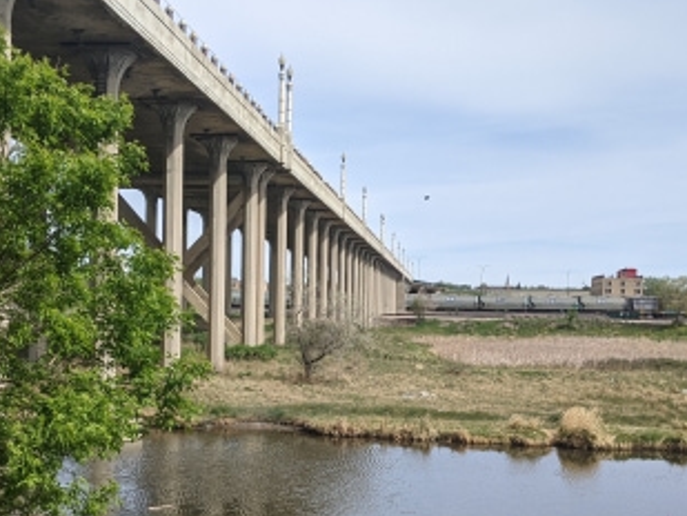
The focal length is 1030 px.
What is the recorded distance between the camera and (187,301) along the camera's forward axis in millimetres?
50601

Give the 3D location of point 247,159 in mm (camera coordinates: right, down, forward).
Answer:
(-5649, -5777, 61225)

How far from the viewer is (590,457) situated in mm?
29560

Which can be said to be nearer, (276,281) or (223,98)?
(223,98)

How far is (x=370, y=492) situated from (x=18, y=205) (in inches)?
590

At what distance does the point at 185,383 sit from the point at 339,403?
2783 centimetres

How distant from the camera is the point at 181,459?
2622 cm

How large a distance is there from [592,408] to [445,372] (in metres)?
18.1

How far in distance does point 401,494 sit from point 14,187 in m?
15.1

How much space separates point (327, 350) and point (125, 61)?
1734 centimetres

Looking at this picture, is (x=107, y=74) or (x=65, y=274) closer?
(x=65, y=274)

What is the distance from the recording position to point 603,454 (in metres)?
30.0

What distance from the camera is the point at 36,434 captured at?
8.59 m

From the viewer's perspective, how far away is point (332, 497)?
21762 millimetres

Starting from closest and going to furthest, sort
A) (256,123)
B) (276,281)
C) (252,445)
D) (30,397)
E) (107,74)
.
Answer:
1. (30,397)
2. (252,445)
3. (107,74)
4. (256,123)
5. (276,281)

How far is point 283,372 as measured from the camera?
4973 centimetres

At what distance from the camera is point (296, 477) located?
24.0 metres

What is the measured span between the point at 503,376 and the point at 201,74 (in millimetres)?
22784

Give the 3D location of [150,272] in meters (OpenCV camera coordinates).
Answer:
(-1.89, 0.15, 10.08)

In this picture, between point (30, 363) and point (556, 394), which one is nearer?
point (30, 363)

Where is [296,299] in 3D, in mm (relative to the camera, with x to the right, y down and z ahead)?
(-3162, 2813, 69437)

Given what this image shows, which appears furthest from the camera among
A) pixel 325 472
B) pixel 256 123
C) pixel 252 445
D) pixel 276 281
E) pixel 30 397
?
pixel 276 281

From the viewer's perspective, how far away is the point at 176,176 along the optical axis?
45.5m
